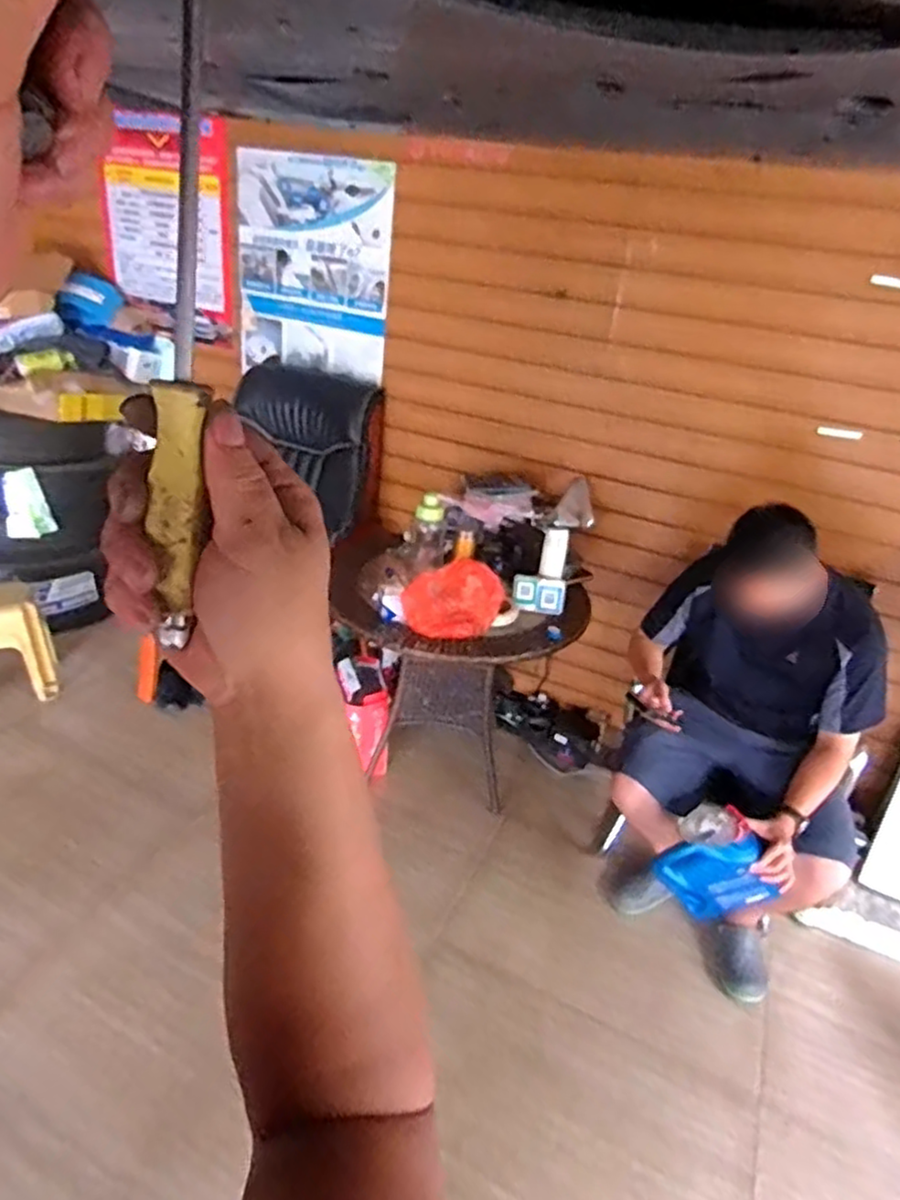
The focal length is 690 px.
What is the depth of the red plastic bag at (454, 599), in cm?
186.7
